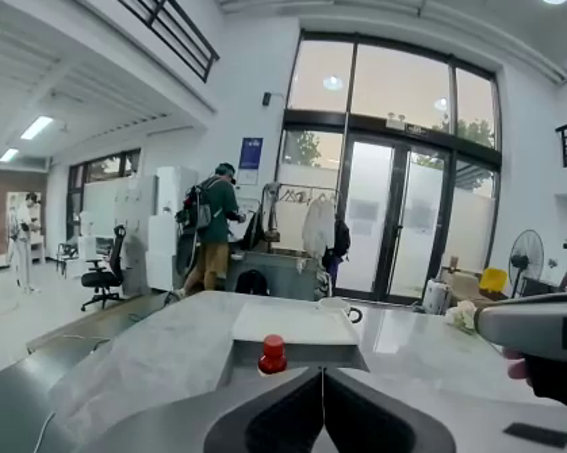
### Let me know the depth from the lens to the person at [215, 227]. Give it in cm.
That's 200.1 cm.

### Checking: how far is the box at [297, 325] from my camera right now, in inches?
15.0 in, roughly.

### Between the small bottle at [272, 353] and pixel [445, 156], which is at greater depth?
I'd go with pixel [445, 156].

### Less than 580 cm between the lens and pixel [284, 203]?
yes

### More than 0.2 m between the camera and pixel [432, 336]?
yes

